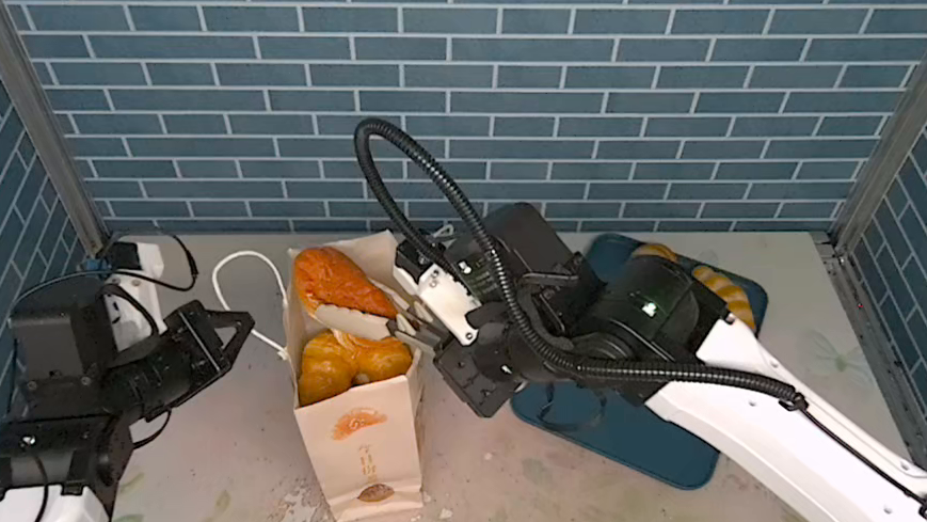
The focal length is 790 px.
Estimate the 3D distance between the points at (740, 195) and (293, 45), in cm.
71.6
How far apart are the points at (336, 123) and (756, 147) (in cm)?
61.9
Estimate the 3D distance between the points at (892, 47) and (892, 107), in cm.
10.5
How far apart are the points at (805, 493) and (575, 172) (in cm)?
80.0
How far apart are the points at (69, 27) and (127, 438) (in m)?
0.677
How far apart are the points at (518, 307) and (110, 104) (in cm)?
84.7
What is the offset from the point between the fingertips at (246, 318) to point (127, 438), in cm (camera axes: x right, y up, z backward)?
-4.4, -8.6, 17.7
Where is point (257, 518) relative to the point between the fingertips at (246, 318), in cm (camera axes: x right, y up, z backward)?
-3.3, -24.2, -18.4
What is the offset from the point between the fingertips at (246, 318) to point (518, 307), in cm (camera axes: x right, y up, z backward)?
23.7, 1.0, 26.3
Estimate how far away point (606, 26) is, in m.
1.012
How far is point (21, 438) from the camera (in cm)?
52.8
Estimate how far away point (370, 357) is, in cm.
89.6
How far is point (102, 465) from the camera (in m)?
0.536
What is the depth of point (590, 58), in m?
1.048
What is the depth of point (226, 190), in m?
1.235
